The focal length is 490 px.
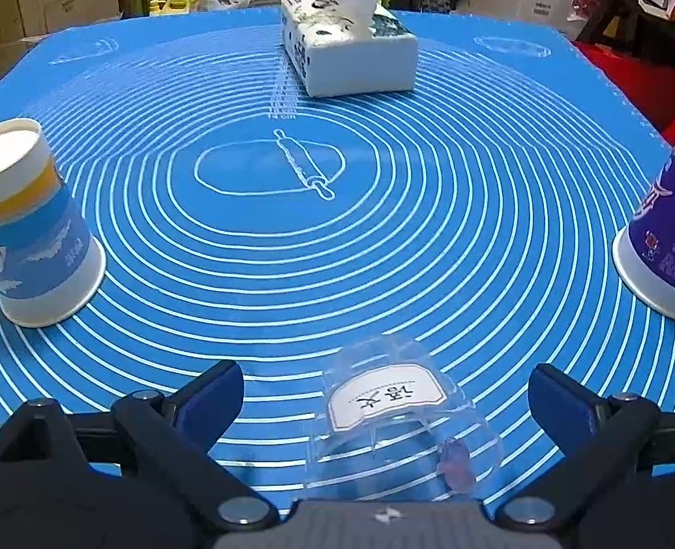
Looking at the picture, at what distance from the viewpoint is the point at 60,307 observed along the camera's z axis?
0.681ft

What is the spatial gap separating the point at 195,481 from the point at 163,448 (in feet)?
0.038

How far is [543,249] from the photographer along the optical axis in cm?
24.8

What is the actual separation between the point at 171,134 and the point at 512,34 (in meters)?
0.400

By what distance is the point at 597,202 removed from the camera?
277 mm

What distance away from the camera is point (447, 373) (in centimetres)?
19.7

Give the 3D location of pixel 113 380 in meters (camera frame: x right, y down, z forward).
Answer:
(-0.097, 0.046, 0.192)

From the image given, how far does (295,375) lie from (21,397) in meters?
0.128

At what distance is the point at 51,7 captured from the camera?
0.774 metres

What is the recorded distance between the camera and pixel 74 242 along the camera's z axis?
0.206 metres

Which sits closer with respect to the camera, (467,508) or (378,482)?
(467,508)

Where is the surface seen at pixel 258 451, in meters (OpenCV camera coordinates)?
(-0.031, 0.066, 0.174)

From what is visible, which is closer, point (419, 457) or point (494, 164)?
point (419, 457)

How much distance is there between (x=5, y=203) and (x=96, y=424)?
0.130 meters

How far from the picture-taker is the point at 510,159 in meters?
0.304

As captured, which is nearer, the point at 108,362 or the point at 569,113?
the point at 108,362

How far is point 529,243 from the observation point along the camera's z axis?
251mm

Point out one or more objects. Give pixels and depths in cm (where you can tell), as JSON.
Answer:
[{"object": "clear cup", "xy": [398, 428]}, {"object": "rolling-pin drawing", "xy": [303, 168], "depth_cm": 29.3}, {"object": "tissue box", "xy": [349, 43], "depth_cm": 32.4}, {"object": "blue-and-yellow cup", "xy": [26, 232], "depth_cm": 18.0}, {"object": "blue mat", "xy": [271, 255], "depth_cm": 24.3}]
